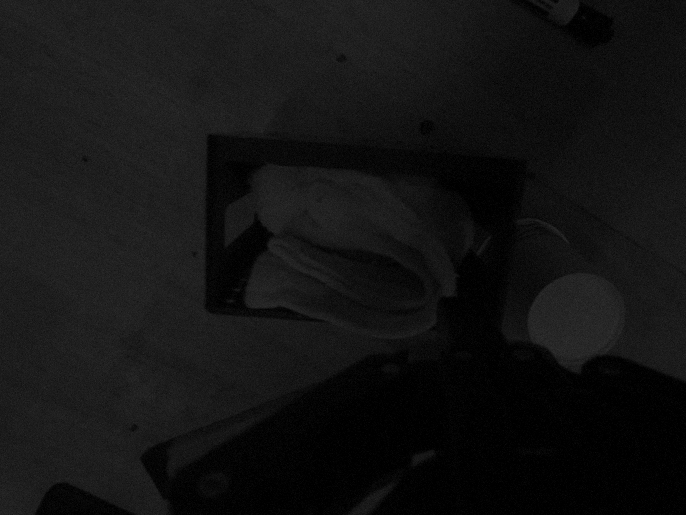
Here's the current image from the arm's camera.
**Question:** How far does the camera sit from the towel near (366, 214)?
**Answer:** 227 millimeters

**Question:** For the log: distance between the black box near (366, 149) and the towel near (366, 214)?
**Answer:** 28 millimeters

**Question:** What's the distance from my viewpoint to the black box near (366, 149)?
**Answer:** 217 millimeters

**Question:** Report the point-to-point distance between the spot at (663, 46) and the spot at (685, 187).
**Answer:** 93 millimeters

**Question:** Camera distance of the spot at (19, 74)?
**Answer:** 343 millimeters

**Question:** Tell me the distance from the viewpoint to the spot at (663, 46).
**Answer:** 325 millimeters

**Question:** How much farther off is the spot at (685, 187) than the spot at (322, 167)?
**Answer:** 128 millimeters

